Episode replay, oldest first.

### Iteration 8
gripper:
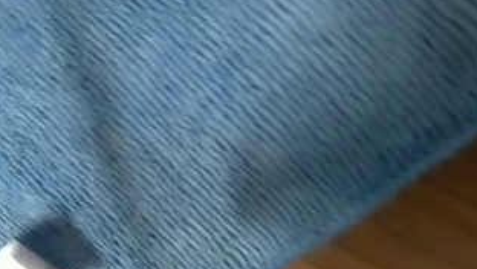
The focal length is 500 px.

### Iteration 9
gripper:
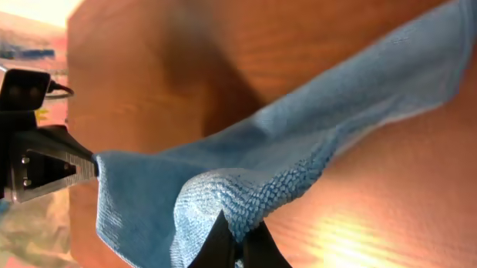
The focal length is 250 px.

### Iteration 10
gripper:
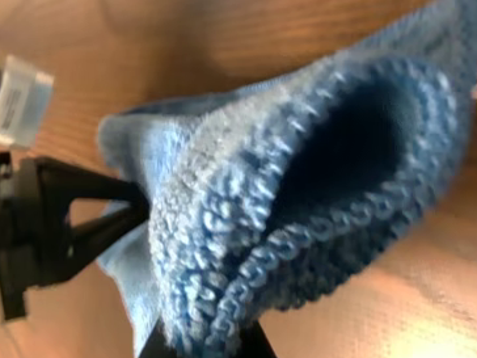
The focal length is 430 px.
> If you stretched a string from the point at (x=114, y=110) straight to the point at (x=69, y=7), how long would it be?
Around 0.177 m.
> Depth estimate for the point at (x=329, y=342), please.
Around 0.195 m.
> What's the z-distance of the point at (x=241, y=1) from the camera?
Around 0.240 m.
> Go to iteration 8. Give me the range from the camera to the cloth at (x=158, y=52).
Around 0.112 m.
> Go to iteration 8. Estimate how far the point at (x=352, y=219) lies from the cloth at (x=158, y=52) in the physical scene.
Around 0.058 m.
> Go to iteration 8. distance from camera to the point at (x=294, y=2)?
Around 0.105 m.
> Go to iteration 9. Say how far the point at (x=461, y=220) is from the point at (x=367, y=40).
Around 0.150 m.
